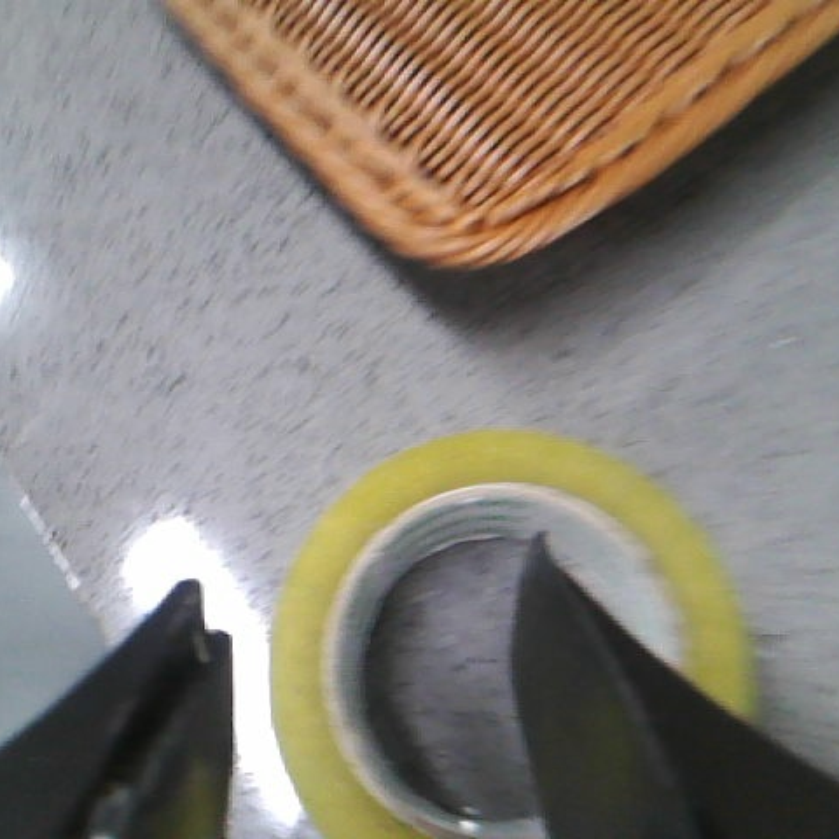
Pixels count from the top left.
Aligning the claw with the brown basket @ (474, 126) in the gripper's frame takes 2 inches to the right and 2 inches up.
The tape is positioned to the gripper's right.
The brown basket lies ahead of the gripper tips, along the gripper axis, by 9 inches.
